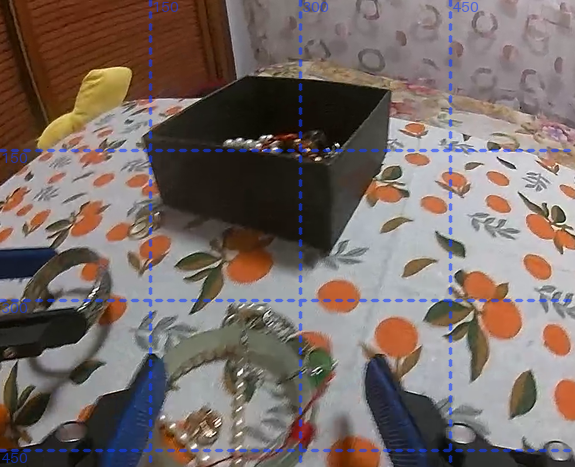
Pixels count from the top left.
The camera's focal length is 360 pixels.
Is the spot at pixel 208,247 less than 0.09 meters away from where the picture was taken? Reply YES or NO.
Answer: NO.
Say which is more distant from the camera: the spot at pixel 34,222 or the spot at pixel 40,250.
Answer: The spot at pixel 34,222.
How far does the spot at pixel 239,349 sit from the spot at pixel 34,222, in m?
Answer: 0.233 meters.
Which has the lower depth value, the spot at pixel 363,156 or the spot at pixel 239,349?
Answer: The spot at pixel 239,349.
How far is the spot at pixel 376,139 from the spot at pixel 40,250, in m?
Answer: 0.222 meters.
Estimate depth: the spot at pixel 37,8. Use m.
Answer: 0.594 meters.
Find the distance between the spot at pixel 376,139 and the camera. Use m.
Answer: 0.234 meters.
